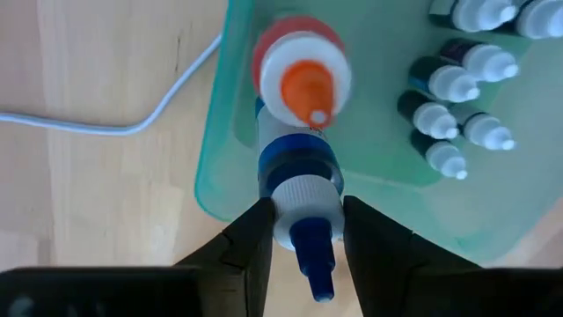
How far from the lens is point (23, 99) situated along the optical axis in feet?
0.591

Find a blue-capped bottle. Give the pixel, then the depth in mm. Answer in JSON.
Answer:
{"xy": [300, 198], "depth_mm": 93}

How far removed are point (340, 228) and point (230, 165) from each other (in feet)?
0.426

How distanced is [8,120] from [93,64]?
7.3 centimetres

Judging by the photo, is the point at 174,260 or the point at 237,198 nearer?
the point at 237,198

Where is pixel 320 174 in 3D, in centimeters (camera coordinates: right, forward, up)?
(1.3, 10.4, -0.5)

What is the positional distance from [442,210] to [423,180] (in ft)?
0.127

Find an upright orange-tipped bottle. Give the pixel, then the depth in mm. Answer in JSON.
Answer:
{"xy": [303, 75], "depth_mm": 87}

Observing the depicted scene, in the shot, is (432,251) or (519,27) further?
(519,27)

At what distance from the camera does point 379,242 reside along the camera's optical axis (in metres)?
0.073

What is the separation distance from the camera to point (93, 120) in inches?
7.42

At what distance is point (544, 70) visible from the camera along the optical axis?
184 mm

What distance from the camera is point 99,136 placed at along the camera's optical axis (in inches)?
7.66

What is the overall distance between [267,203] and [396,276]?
45 mm

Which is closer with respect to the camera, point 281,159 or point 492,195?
point 281,159

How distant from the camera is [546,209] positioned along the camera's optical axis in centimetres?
24.5

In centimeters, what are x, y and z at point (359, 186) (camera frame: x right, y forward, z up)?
(5.9, 22.4, -1.9)

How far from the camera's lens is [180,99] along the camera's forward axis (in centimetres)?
18.4

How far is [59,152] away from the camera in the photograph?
0.199 metres
